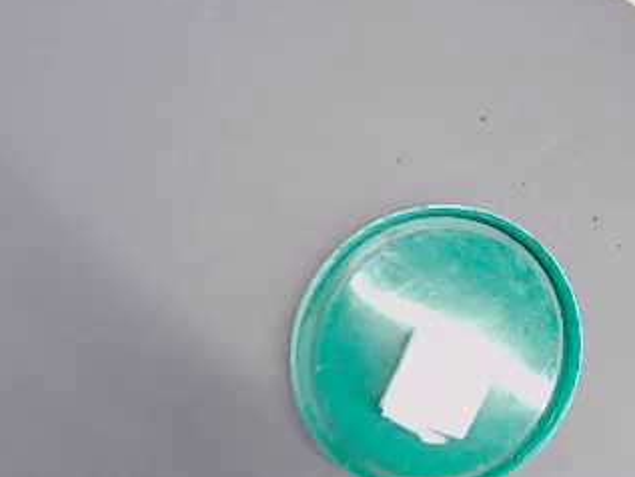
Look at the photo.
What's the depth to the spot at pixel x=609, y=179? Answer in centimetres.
Approximately 16.5 centimetres.
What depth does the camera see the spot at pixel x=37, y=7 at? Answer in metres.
Depth: 0.171 metres.
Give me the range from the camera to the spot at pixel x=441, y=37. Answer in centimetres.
About 16.9 centimetres.
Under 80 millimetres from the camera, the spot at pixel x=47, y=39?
no
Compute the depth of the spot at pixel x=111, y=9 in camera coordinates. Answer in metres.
Roughly 0.170 metres.
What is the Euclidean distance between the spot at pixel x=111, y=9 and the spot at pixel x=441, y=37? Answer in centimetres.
Close to 11.5 centimetres.
